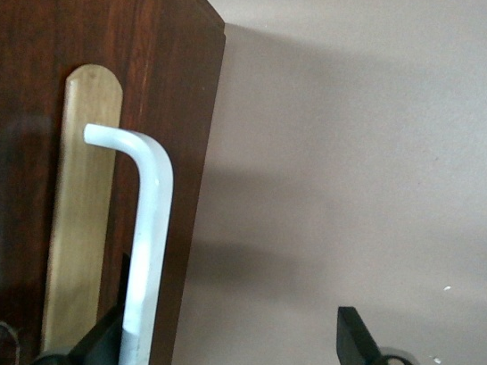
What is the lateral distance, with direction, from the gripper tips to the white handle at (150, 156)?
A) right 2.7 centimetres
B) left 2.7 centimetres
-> B
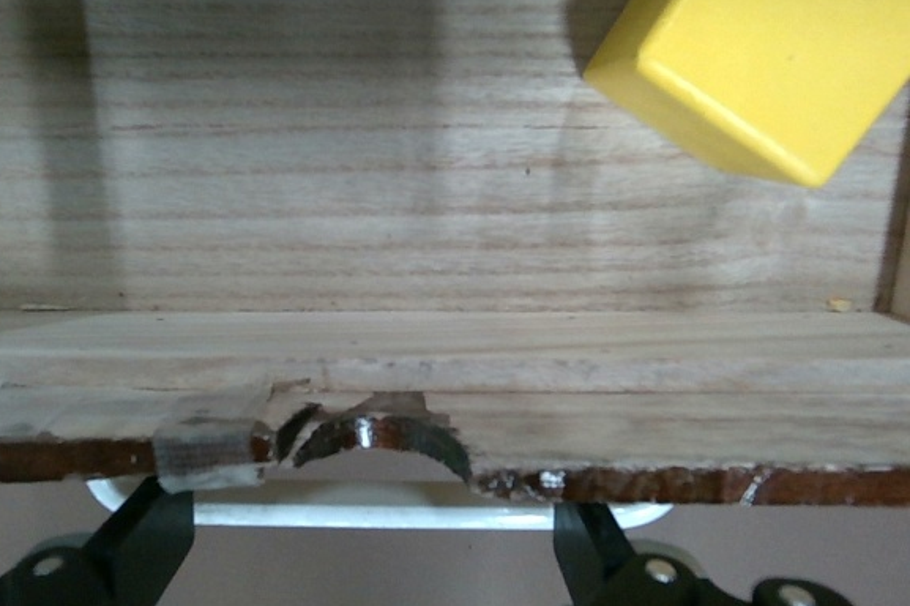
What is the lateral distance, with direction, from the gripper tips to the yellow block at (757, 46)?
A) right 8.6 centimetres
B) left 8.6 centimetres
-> A
